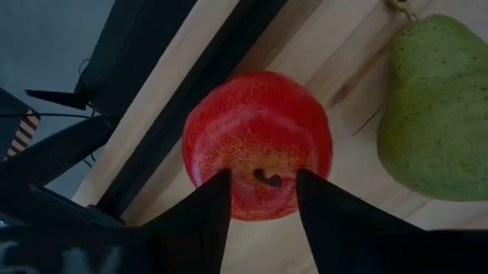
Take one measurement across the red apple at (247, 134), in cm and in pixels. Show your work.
True size ≈ 5.4 cm
Edge pixels: (206, 96), (295, 179)
Apparent size = sqrt((295 - 206)^2 + (179 - 96)^2) = 122 px
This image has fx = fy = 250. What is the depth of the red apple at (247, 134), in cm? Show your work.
Depth = focal length * true size / apparent size = 250 * 5.4 / 122 = 11.1 cm
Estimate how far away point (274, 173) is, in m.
0.107
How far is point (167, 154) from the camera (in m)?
0.177
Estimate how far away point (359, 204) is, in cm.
7.2
